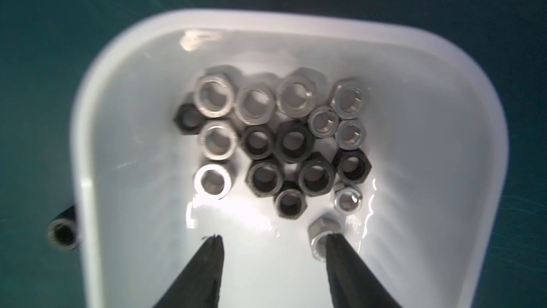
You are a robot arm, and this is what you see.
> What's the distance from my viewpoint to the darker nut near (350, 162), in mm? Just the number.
141
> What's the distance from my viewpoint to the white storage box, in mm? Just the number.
131
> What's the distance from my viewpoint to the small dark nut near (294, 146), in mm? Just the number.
139
